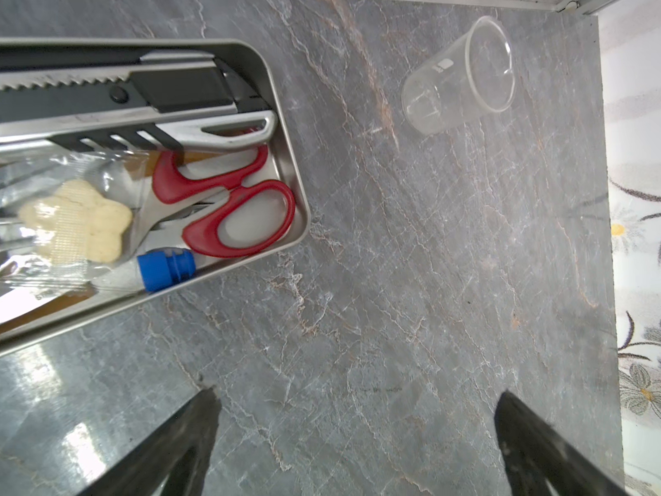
Please identify which of the spot at (43, 106) and the spot at (359, 107) is nearest the camera.

spot at (43, 106)

Please identify which of the spot at (377, 441) and the spot at (248, 79) is nearest the camera.

spot at (248, 79)

Please identify which of the spot at (236, 270) and the spot at (559, 191) is nearest the camera.

spot at (236, 270)

how far the spot at (248, 79) from the spot at (359, 107)
(Unit: inches) No need to be exact.

3

So how far away from us is the spot at (590, 371) in this picture (inches)? No need to be exact.

14

How far is the spot at (43, 106) away from the spot at (559, 191) (inches)? No need to be exact.

16

The spot at (377, 441) to the spot at (236, 270), how far (inches)? No need to be exact.

6

